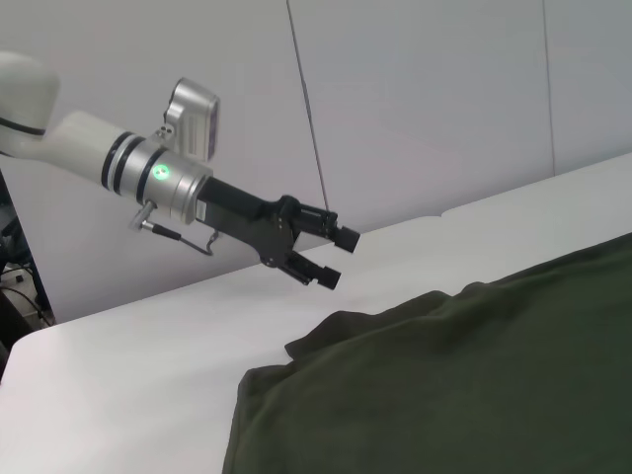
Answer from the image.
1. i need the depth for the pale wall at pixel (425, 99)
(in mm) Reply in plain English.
Seen from the camera, the pale wall at pixel (425, 99) lies at a depth of 877 mm.
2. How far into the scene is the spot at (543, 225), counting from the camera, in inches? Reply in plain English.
The spot at (543, 225) lies at roughly 30.3 in from the camera.
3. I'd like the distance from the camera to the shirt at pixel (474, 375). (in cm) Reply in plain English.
Measured from the camera, the shirt at pixel (474, 375) is 47.6 cm away.
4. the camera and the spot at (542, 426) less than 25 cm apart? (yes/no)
No.
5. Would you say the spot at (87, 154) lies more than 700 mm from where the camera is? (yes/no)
No.
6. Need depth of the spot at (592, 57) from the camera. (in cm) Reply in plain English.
The range from the camera to the spot at (592, 57) is 93.6 cm.
